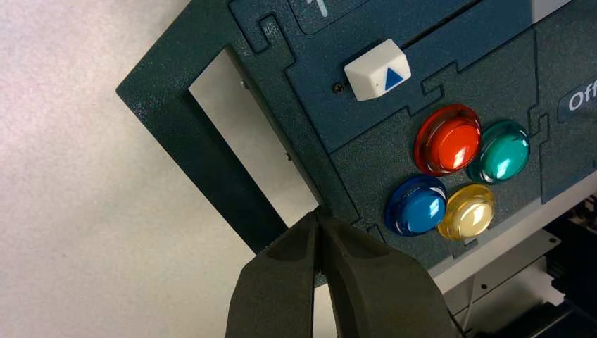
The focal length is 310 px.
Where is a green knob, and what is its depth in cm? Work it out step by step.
Position in the image: (500, 161)
Opposite edges: (490, 183), (515, 122)
Apparent size = sqrt((515 - 490)**2 + (183 - 122)**2) = 66 px
Physical size ~ 2.9 cm
Depth = focal length * physical size / apparent size = 310 * 2.9 / 66 = 13.6 cm
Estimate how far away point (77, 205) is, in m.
0.18
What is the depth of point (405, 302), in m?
0.07
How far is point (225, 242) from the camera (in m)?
0.23
